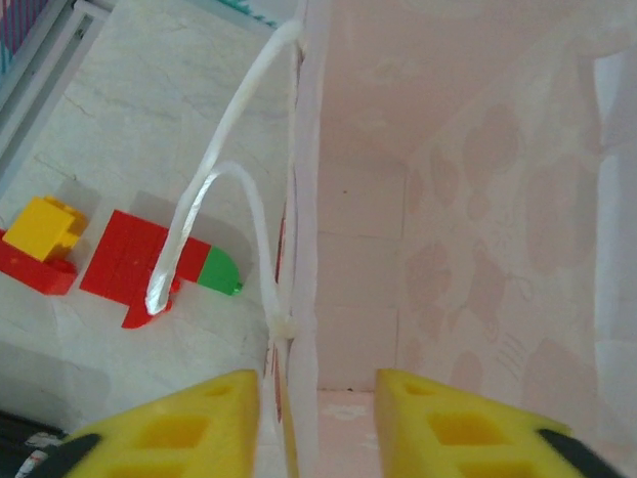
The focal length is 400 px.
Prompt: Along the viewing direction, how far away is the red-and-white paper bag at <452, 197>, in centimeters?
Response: 26.7

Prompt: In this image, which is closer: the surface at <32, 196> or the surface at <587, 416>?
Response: surface at <587, 416>

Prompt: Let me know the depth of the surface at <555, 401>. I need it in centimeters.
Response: 16.6

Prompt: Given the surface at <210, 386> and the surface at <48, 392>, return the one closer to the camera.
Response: surface at <210, 386>

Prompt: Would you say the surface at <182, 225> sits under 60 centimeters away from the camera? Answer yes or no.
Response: Yes

